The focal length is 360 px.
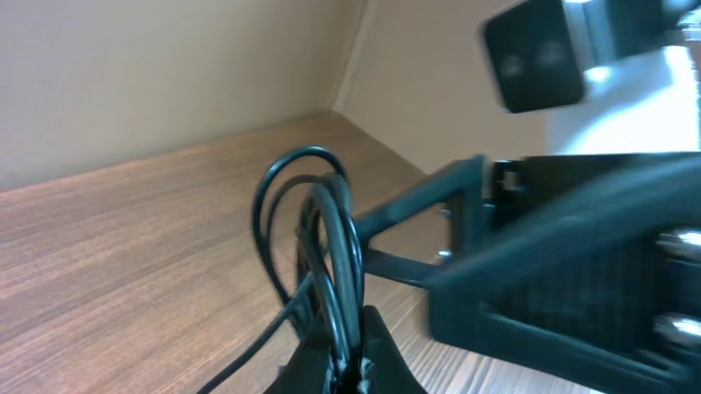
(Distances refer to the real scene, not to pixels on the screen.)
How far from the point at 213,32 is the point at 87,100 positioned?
22.7 centimetres

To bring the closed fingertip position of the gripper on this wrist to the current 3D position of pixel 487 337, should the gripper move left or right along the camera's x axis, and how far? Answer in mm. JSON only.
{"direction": "right", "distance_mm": 34}

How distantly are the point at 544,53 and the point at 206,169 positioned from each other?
2.085 feet

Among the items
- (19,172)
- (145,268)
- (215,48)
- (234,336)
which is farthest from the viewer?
(215,48)

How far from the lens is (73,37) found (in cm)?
46.3

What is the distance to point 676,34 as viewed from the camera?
12.3 cm

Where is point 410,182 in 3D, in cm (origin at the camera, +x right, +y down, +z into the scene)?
(14.4, -3.8, 86.4)

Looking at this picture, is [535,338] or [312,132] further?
[312,132]

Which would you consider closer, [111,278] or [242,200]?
[111,278]

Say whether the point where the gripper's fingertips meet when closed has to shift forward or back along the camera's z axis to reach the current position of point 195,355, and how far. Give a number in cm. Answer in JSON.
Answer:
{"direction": "forward", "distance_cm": 31.7}

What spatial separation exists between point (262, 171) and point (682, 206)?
2.248ft

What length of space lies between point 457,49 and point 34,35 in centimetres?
72.9

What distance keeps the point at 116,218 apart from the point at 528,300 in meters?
0.58

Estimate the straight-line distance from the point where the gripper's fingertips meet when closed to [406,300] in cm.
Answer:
50.8

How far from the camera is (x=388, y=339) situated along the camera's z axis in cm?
7.3

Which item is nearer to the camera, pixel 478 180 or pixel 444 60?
pixel 478 180

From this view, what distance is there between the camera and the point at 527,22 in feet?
0.43

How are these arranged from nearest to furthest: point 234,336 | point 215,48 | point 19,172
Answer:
point 234,336 → point 19,172 → point 215,48

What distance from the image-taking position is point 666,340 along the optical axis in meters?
0.09

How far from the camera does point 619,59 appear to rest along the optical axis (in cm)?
11.6

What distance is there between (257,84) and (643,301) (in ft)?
2.54

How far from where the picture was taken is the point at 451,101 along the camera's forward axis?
2.718ft

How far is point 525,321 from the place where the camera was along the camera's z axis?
88 millimetres

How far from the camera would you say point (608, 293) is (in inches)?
3.57

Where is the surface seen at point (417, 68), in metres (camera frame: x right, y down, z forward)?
(0.161, -0.313, 0.853)

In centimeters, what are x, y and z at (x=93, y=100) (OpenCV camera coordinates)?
(-38.6, -14.7, 52.7)

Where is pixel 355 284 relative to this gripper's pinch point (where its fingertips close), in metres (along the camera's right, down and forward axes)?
(0.002, -0.012, -0.008)
